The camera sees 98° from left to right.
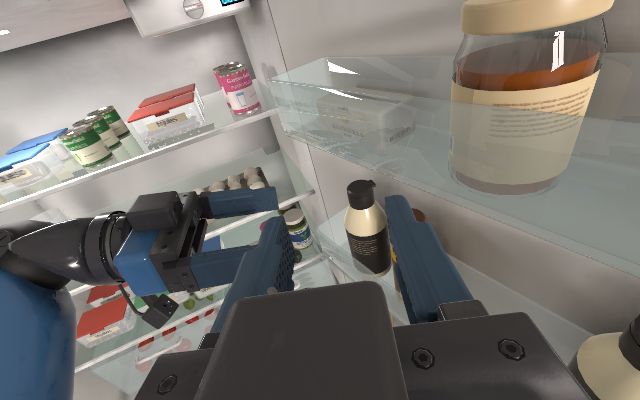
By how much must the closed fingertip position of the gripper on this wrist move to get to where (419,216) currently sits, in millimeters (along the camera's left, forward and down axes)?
(-106, 168, 4)

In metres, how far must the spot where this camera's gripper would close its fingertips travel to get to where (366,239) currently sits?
0.253

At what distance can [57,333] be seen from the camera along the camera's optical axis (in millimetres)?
225

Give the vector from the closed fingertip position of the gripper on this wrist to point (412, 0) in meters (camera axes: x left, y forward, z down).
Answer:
(-0.071, 0.087, -0.190)

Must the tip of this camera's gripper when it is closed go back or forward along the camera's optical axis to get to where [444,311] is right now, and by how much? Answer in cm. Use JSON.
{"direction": "back", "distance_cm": 7.9}

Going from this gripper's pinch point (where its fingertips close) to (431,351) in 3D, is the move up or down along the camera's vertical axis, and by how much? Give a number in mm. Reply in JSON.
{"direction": "down", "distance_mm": 18}

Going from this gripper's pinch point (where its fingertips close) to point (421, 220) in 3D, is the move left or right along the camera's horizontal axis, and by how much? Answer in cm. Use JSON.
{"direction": "right", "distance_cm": 10.6}

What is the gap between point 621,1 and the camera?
15.4 centimetres

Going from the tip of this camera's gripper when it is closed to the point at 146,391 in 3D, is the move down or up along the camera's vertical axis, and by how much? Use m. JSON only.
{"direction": "down", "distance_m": 0.031}

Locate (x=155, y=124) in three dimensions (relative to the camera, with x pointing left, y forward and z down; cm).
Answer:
(38.1, 64.6, -17.5)

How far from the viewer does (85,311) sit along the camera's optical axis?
981mm

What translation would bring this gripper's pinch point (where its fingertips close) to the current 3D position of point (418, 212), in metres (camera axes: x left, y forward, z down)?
(-0.107, 0.173, 0.000)

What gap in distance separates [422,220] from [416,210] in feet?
0.062

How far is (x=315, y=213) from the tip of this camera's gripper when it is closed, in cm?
84.8

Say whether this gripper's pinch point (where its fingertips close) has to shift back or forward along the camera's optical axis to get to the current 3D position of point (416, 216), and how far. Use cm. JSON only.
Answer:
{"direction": "forward", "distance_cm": 16.9}

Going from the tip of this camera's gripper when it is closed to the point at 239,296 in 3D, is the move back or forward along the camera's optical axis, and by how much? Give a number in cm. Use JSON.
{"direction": "back", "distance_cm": 5.4}

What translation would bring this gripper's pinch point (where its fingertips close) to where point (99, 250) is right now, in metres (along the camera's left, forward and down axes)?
(0.197, 0.078, 0.028)

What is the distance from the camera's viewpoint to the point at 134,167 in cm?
103.1
